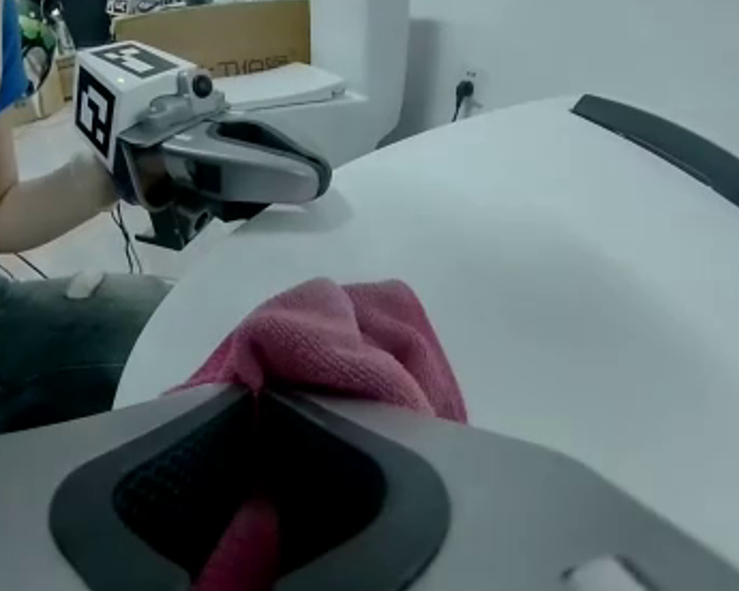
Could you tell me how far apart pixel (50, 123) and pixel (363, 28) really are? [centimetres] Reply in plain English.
Looks like 294.1 centimeters.

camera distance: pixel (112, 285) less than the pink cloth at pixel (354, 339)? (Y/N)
N

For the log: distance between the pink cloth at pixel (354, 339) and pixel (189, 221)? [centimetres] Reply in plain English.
~16.2 centimeters

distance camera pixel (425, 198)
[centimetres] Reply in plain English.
The depth is 22.0 centimeters.

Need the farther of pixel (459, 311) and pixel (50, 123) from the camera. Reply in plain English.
Pixel (50, 123), I'd say.

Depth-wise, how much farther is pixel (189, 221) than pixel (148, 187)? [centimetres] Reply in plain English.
3.7 centimeters more distance.

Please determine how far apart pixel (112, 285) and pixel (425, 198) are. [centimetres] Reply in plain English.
Around 37.6 centimeters.

